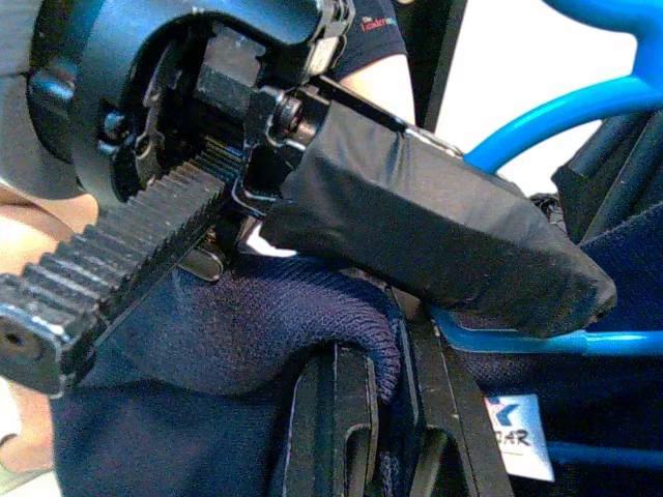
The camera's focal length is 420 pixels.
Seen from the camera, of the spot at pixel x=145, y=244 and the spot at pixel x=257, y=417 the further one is the spot at pixel x=257, y=417.
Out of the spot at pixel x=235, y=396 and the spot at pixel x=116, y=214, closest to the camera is the spot at pixel x=116, y=214.
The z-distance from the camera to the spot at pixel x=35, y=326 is 0.056 metres.
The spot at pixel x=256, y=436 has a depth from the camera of 0.093 metres.
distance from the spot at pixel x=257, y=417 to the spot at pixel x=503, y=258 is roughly 0.063 metres
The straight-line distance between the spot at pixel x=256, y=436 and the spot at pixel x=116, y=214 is 0.059 metres.
